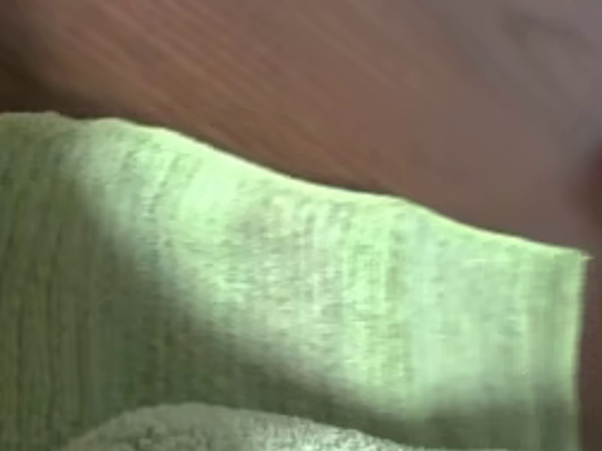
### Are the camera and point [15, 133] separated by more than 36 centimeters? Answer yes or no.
no

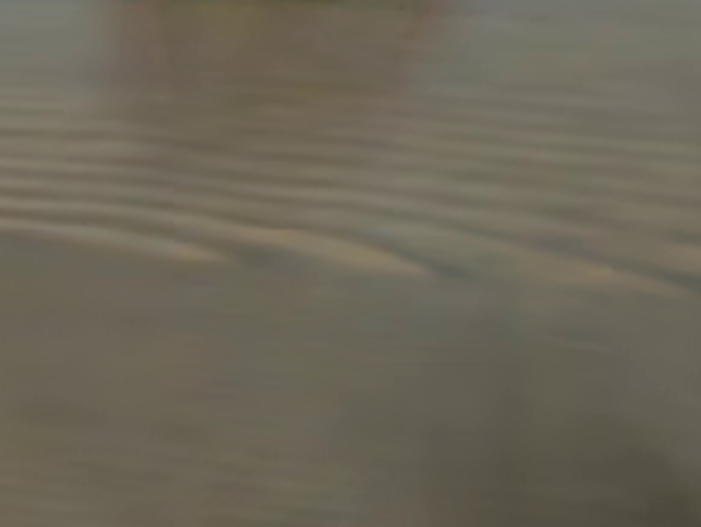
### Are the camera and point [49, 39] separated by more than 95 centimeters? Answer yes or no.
no

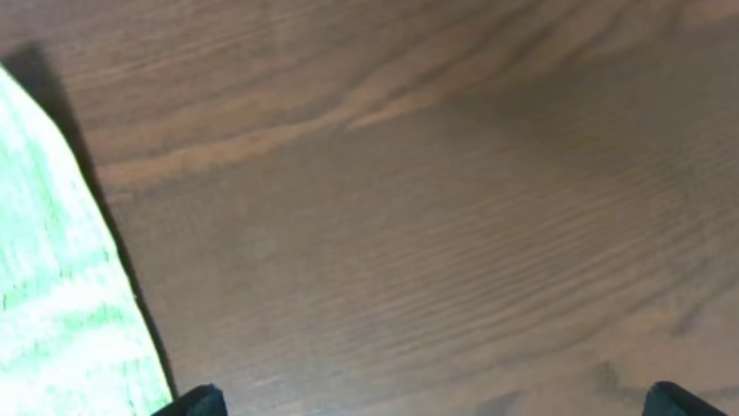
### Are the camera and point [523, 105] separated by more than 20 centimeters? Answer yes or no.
yes

